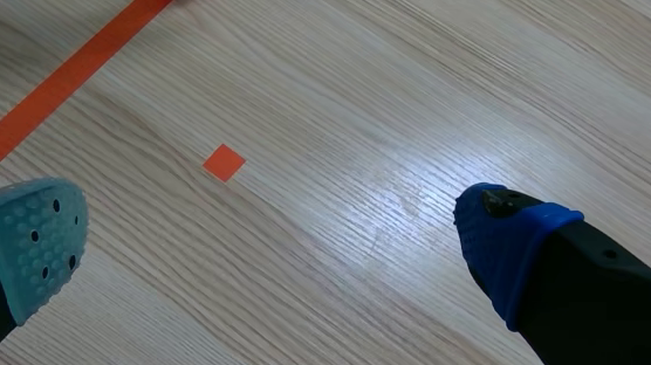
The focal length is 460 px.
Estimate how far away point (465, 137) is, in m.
0.33
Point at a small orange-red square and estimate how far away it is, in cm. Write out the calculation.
Position in the image: (225, 160)
Edges: (213, 174), (233, 152)
Apparent span = sqrt((233 - 213)**2 + (174 - 152)**2) = 30 px
Physical span ~ 2.0 cm
Distance from the camera = focal length * physical span / apparent span = 460 * 2.0 / 30 = 30.7 cm
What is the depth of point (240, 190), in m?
0.29
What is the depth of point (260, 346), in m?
0.27
